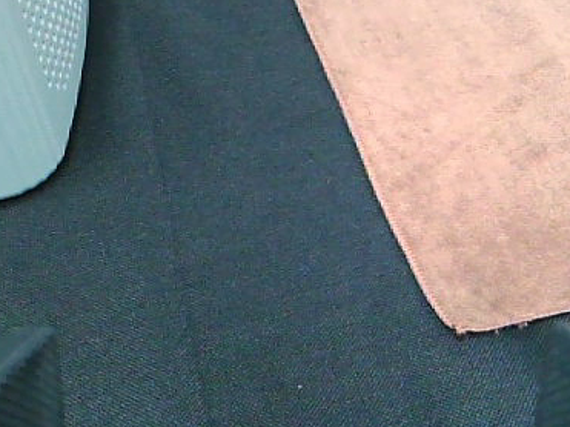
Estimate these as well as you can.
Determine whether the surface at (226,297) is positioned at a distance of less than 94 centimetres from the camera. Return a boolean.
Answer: True
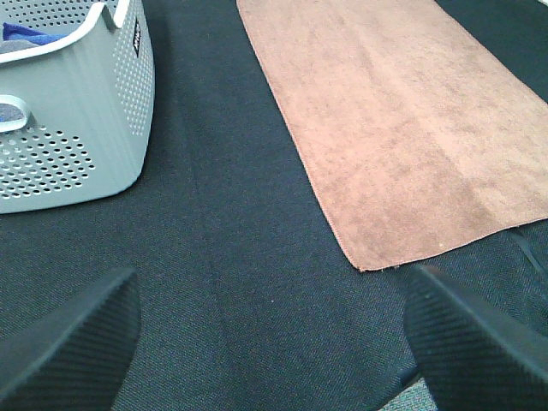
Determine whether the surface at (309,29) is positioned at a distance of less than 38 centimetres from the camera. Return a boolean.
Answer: False
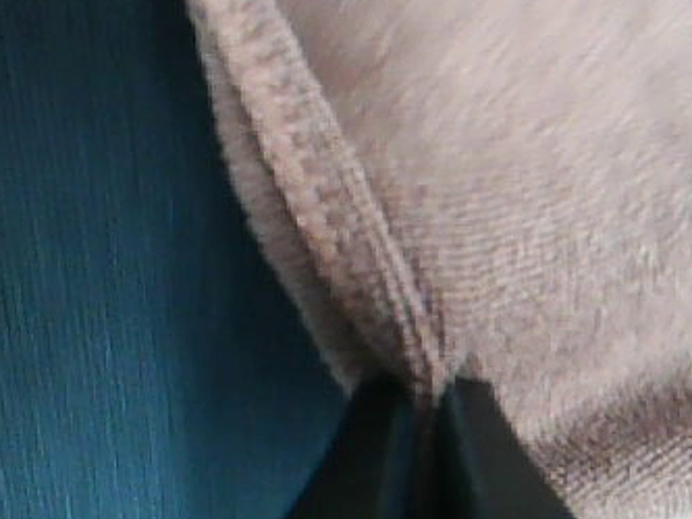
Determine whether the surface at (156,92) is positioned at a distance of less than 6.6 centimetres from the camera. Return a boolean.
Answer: False
